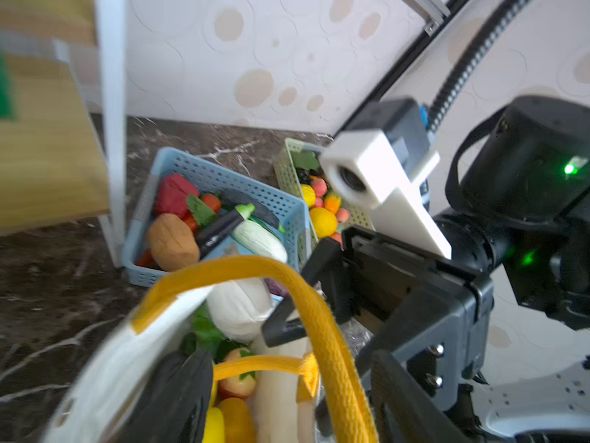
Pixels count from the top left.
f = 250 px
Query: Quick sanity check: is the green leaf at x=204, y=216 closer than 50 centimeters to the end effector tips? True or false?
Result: True
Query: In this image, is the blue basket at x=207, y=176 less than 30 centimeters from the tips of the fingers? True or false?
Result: False
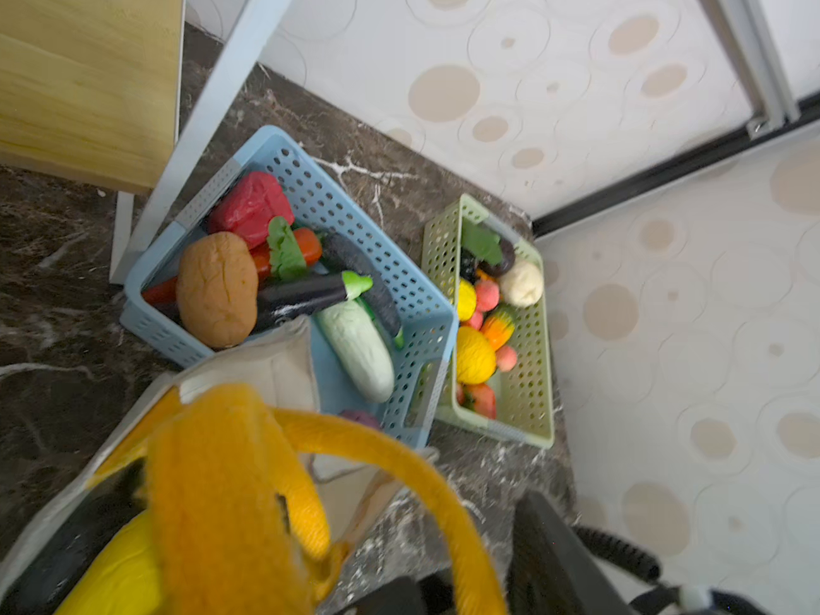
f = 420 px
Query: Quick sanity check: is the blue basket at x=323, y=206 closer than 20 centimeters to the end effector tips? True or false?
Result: False
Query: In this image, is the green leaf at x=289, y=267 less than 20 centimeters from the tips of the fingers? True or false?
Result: False
